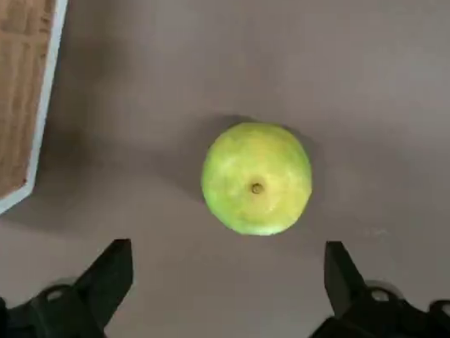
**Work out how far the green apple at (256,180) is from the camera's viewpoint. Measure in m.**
0.216 m

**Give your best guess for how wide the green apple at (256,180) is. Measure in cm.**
7.6 cm

